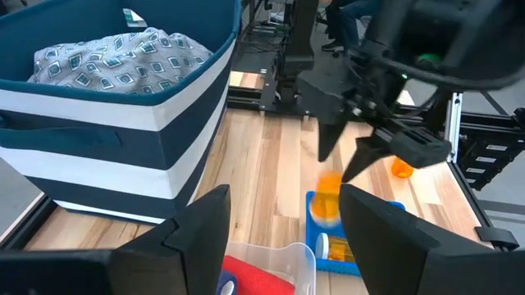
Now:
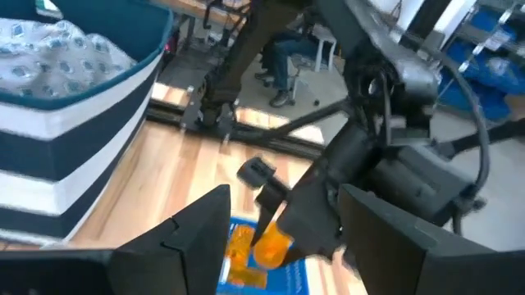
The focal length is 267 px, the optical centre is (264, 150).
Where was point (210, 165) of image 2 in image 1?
[294, 143]
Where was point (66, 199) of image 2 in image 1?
[177, 183]
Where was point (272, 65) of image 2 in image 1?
[340, 32]
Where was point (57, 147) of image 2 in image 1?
[164, 137]
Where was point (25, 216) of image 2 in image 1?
[149, 200]
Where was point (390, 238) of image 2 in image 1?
on the gripper
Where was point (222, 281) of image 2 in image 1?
[323, 255]
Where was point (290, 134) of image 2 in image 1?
hidden
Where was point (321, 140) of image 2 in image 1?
[412, 102]
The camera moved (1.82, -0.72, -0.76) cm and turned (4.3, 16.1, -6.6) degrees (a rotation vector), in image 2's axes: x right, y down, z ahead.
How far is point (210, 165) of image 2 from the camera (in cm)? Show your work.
In image 1: (294, 143)
Lens distortion: small
Corrected for the turn = (294, 143) rotated by (-4.3, -16.1, 6.6) degrees = (218, 162)
Disparity in x = 218 − 210 = 8 px, too small to triangulate
Depth ≈ 59.5 cm
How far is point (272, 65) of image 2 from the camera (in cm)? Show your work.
In image 1: (340, 32)
Lens distortion: small
Corrected for the turn = (340, 32) rotated by (-4.3, -16.1, 6.6) degrees = (273, 64)
Disparity in x = 273 − 272 = 1 px, too small to triangulate
Depth ≈ 263.5 cm
